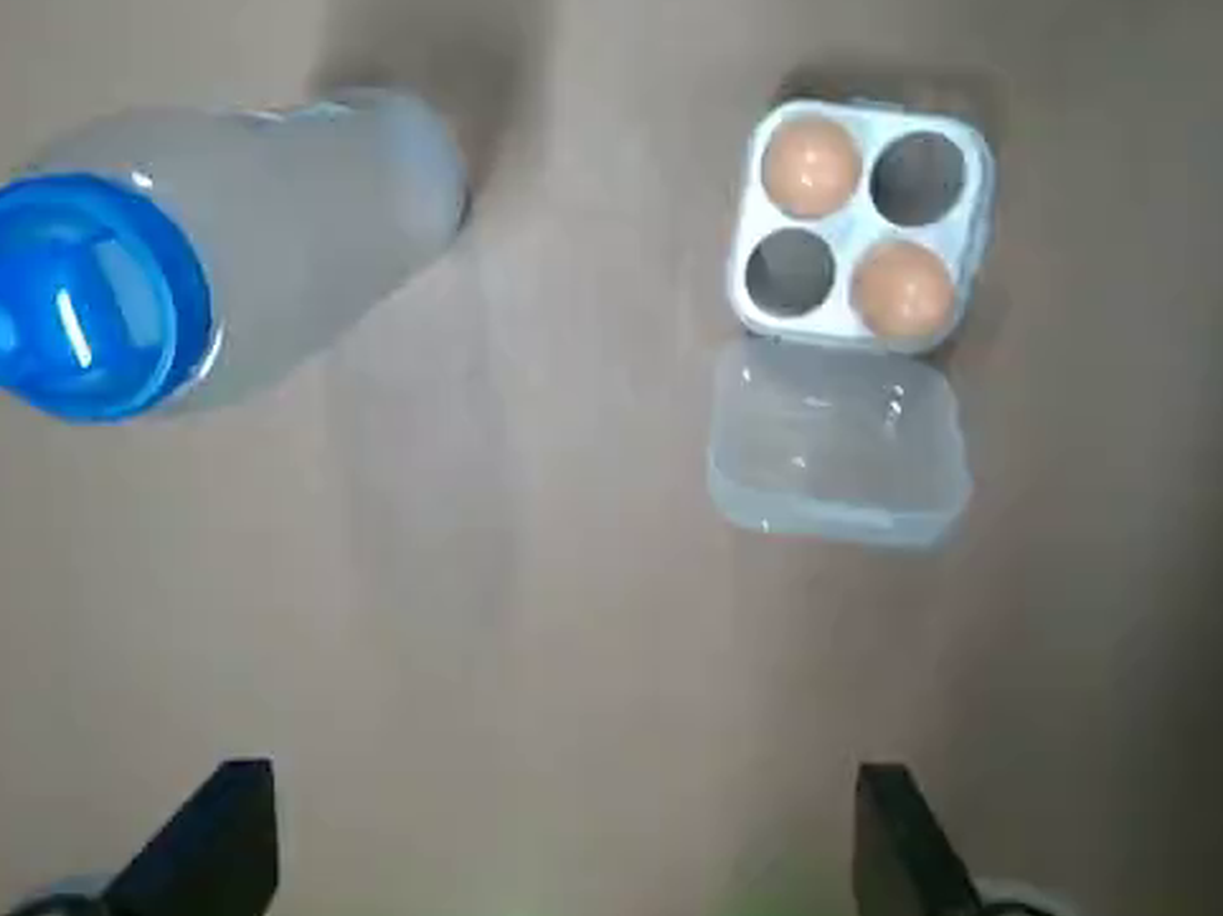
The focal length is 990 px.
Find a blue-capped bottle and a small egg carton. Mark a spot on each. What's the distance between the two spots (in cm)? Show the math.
Blue-capped bottle: pixel (176, 255), depth ≈ 24.5 cm
Small egg carton: pixel (927, 181), depth ≈ 42.3 cm
Offset in the image plane ≈ 25.2 cm
Depth offset = 42.3 - 24.5 = 17.8 cm
Total distance = √(offset in the image plane² + depth offset²) = √(25.2² + 17.8²) = 30.9 cm
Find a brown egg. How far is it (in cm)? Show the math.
Position in the image: (813, 161)
Edges: (811, 115), (811, 216)
Size in the image = 216 - 115 = 101 px
Real size ≈ 4.1 cm
Depth = focal length × real size / size in the image = 990 × 4.1 / 101 = 40.2 cm
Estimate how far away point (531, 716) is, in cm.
57.8
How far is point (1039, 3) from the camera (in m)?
0.41
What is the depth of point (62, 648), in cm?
58.9
